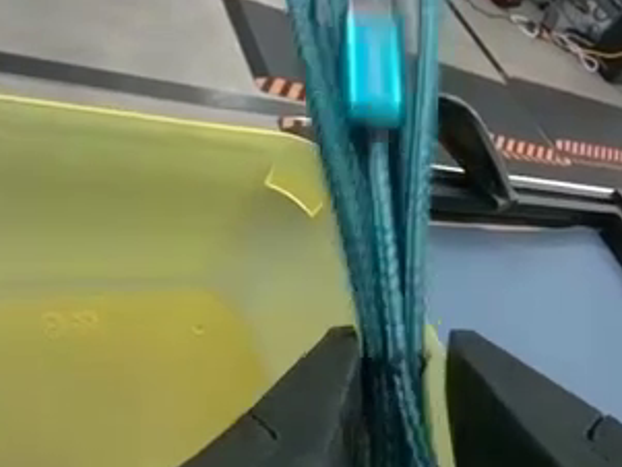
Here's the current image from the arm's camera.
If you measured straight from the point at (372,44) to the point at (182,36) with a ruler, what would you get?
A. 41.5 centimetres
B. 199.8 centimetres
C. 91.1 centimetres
B. 199.8 centimetres

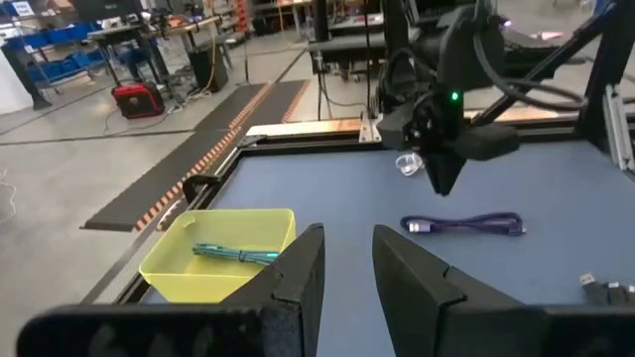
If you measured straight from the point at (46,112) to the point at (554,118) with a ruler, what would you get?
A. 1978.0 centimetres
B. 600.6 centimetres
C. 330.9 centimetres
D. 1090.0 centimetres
B. 600.6 centimetres

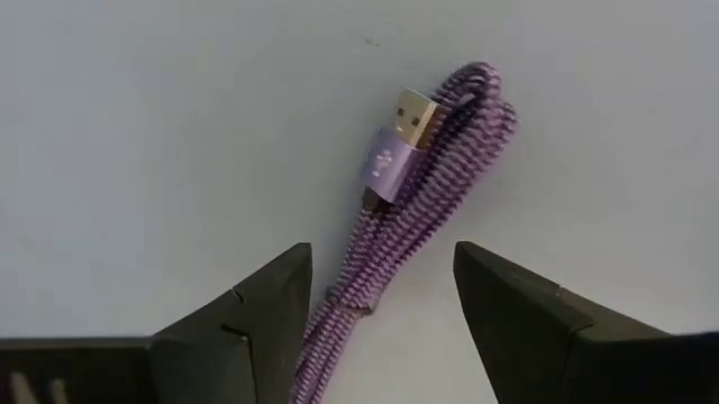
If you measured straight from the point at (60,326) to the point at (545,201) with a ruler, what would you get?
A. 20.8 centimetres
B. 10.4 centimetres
A. 20.8 centimetres

